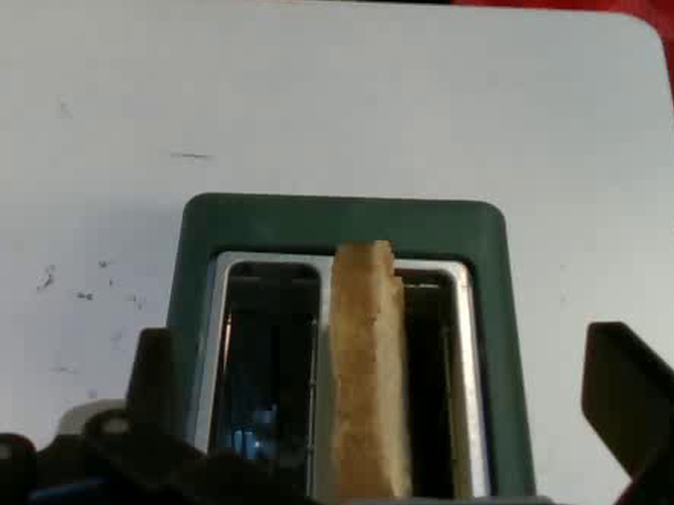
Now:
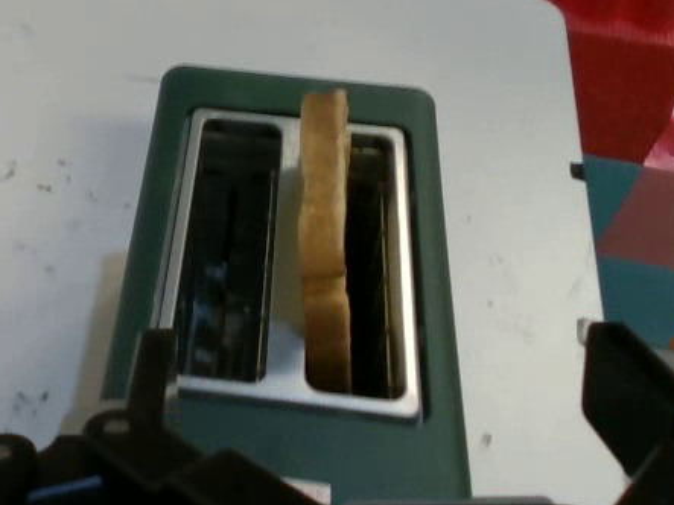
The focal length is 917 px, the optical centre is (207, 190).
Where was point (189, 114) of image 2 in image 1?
[213, 257]
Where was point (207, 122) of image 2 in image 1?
[233, 266]
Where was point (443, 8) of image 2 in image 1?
[519, 40]
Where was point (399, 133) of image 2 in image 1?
[461, 266]
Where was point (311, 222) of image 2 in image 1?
[346, 445]
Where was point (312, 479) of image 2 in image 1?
out of view
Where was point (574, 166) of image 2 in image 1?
out of view
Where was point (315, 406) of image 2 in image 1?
out of view
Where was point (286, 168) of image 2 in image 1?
[327, 324]
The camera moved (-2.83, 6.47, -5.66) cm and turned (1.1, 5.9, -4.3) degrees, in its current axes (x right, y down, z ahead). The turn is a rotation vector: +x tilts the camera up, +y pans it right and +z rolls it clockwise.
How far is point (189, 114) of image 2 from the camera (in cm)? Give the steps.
Same point in image 1: (213, 257)
Lens distortion: small
With the camera's turn undone = (213, 257) rotated by (-1.1, -5.9, 4.3) degrees = (113, 272)
Disparity in y = 272 − 114 = 158 px
Pixels from centre = 272 − 190 = 82 px
Depth = (focal length × move down − pixels from centre × move ahead) ÷ disparity = (917 × 6.47 − 82 × (-5.66)) ÷ 158 = (5932.99 − (-464.12)) ÷ 158 = 6397.11 ÷ 158 = 40.5 cm
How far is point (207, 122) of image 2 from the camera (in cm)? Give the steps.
Same point in image 1: (233, 266)
Lens distortion: small
With the camera's turn undone = (233, 266) rotated by (-1.1, -5.9, 4.3) degrees = (132, 282)
Disparity in y = 282 − 122 = 160 px
Pixels from centre = 282 − 190 = 92 px
Depth = (focal length × move down − pixels from centre × move ahead) ÷ disparity = (917 × 6.47 − 92 × (-5.66)) ÷ 160 = (5932.99 − (-520.72)) ÷ 160 = 6453.71 ÷ 160 = 40.3 cm
